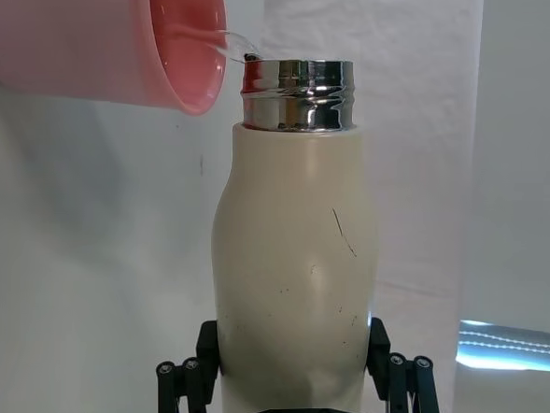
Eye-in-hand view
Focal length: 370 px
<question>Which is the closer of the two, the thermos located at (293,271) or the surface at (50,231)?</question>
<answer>The thermos located at (293,271) is closer to the camera.</answer>
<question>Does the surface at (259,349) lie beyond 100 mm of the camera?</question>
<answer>Yes</answer>
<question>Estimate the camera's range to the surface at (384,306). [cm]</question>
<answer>Looks like 52.6 cm.</answer>
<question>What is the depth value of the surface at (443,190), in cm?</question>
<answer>Its depth is about 51.7 cm.</answer>
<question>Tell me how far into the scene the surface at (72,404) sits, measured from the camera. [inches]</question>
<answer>I'd estimate 8.0 in.</answer>
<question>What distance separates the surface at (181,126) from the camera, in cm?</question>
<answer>Approximately 31.3 cm.</answer>
